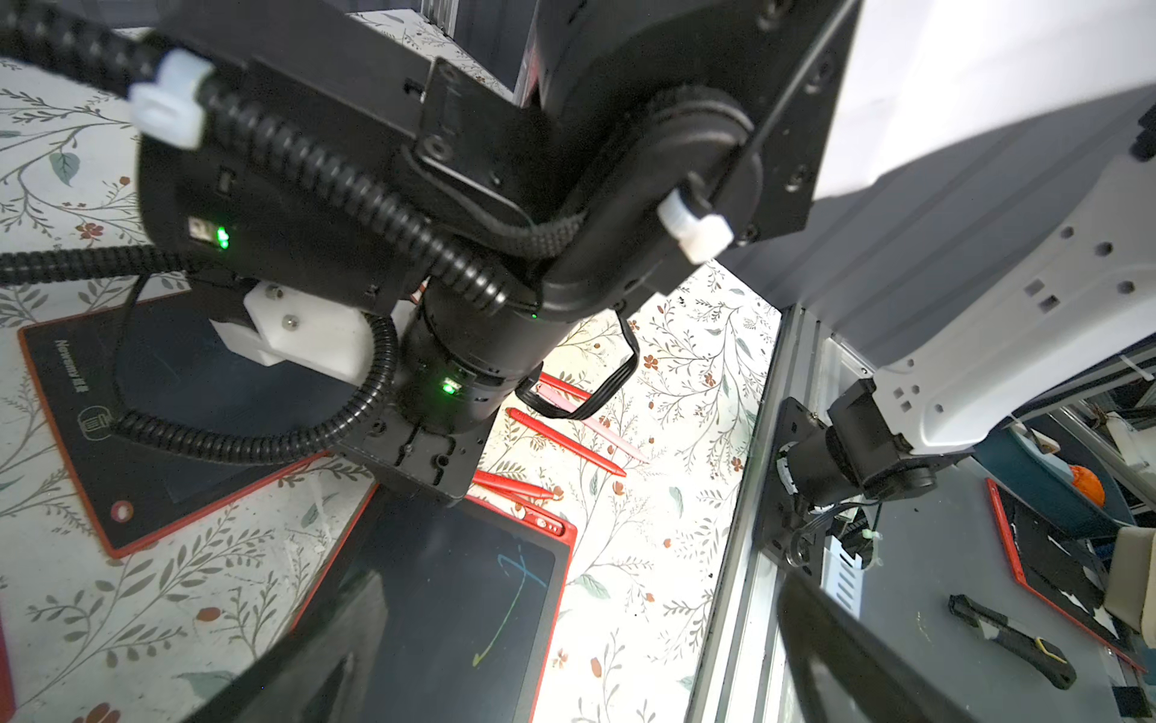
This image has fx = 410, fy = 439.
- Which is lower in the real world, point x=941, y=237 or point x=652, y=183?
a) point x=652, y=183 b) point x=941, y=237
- b
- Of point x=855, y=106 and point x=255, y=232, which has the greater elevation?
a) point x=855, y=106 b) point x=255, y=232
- a
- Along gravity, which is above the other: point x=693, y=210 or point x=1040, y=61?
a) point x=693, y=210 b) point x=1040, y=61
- b
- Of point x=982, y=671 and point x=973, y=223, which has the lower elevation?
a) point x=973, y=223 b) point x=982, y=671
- b
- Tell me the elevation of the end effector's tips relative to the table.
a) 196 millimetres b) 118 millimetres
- a
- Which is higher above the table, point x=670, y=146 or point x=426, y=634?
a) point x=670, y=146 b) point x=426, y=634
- a
